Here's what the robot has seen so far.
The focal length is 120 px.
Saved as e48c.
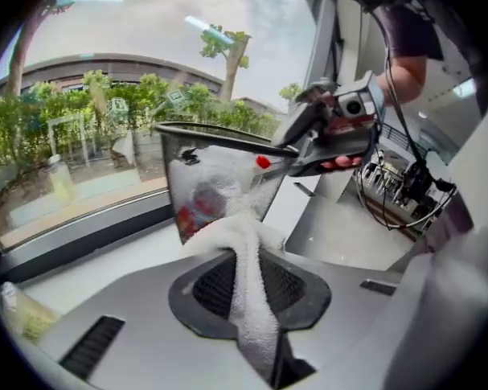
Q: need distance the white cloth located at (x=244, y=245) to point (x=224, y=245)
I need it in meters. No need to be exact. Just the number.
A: 0.02
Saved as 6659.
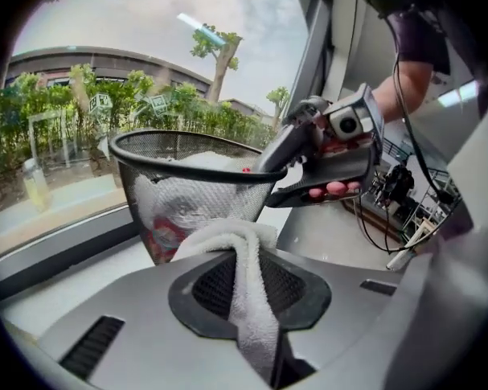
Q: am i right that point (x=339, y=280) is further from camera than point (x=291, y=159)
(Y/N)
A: N.
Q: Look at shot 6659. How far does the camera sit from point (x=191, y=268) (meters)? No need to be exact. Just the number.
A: 0.07
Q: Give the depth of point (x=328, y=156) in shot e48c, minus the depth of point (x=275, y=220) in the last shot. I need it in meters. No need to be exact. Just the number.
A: -0.37
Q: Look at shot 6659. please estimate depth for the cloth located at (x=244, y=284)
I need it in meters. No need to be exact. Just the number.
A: 0.09
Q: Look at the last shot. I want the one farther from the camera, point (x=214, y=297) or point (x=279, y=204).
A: point (x=279, y=204)
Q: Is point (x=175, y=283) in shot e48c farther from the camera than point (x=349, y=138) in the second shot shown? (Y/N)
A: N.
